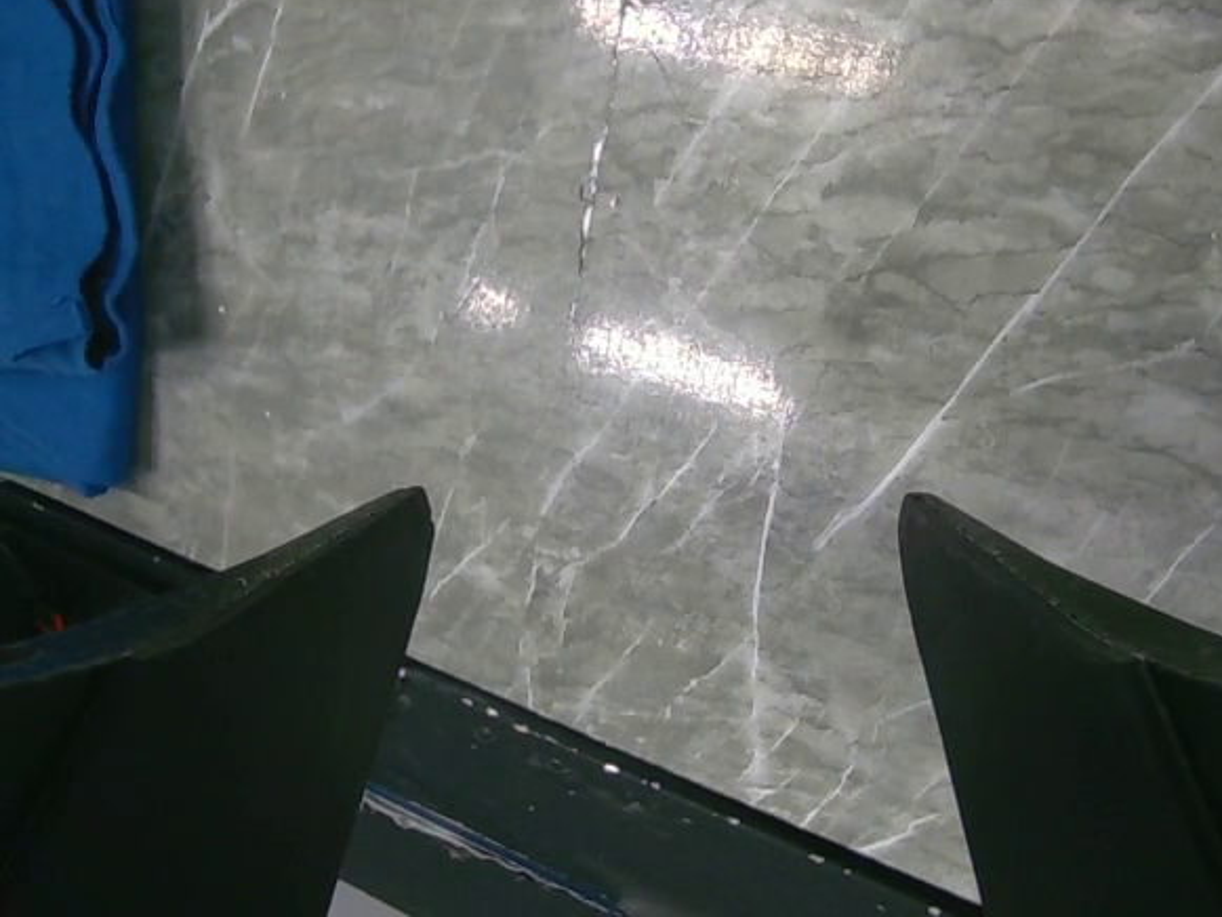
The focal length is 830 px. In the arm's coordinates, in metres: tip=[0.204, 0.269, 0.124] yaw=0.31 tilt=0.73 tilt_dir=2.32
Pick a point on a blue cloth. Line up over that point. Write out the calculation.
Blue cloth: at (72, 316)
Spot straight below the gripper: (807, 390)
Offset right in the image ≈ -0.254 m
Offset up in the image ≈ 0.019 m
Image right, in the arm's axes = (cos(yaw), sin(yaw)) = (cos(0.31), sin(0.31)) = (0.952, 0.305)
Image up, in the arm's axes = (-sin(yaw), cos(yaw)) = (-0.305, 0.952)
Move = offset right × image right + offset up × image up = -0.254 × (0.952, 0.305) + 0.019 × (-0.305, 0.952) = (-0.248, -0.059) m
New position = tip + move = (0.204, 0.269) + (-0.248, -0.059) = (-0.044, 0.210) m
Length of the move = √((-0.248)² + (-0.059)²) = 0.255 m
Lined up before the move (within 0.02 m)? 0.255 ≥ 0.02, so no
